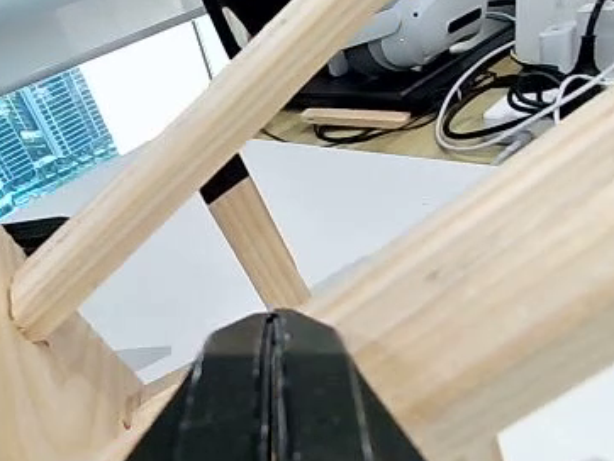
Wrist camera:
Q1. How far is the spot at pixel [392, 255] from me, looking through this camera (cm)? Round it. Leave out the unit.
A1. 11

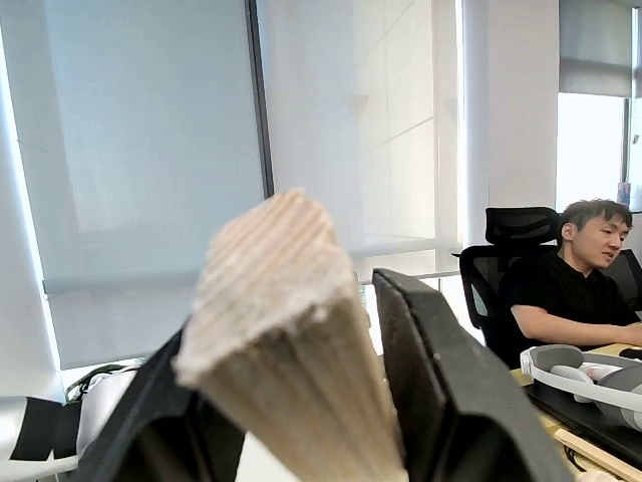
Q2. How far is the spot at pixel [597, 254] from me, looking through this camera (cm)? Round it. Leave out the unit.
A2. 104

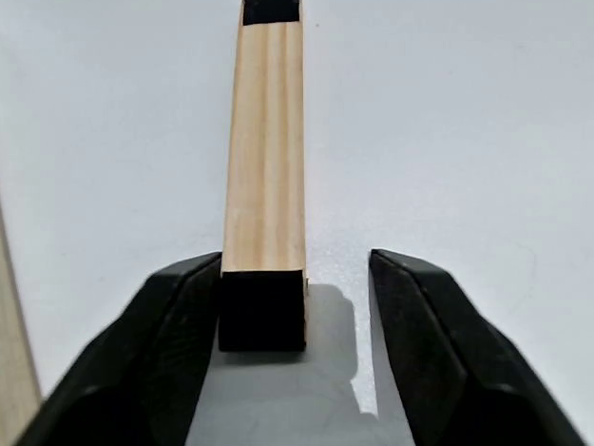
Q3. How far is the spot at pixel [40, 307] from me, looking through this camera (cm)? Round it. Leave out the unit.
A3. 10

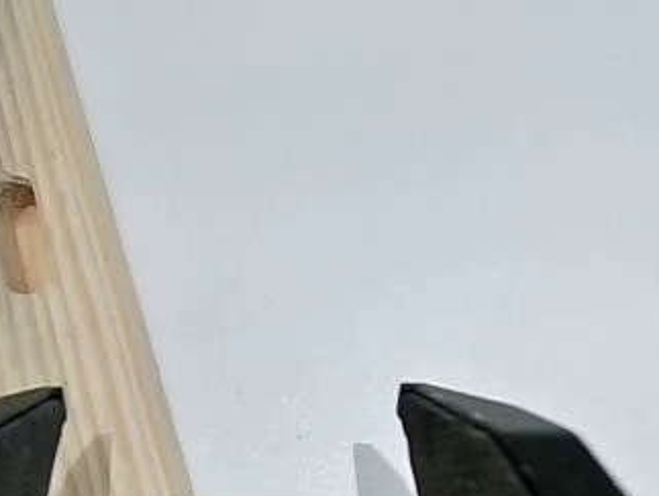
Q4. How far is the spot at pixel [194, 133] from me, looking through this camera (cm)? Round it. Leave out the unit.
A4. 18

